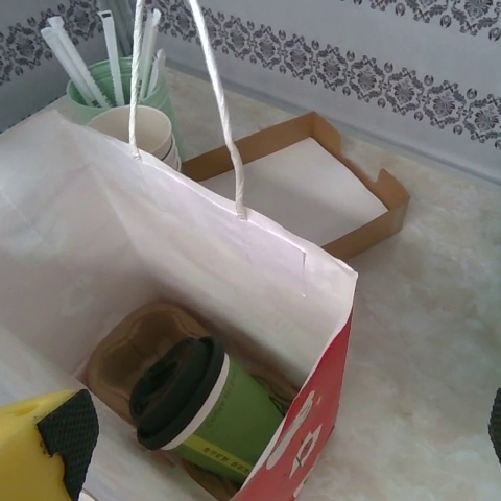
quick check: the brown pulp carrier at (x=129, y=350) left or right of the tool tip Left
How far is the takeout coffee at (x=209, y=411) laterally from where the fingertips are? Left 0.055 m
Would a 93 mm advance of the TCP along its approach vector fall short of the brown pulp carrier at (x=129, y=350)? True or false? True
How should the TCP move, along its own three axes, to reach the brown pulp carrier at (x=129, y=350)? Left 0.149 m, then down 0.170 m, then forward 0.232 m
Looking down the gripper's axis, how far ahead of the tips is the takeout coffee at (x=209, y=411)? 0.130 m
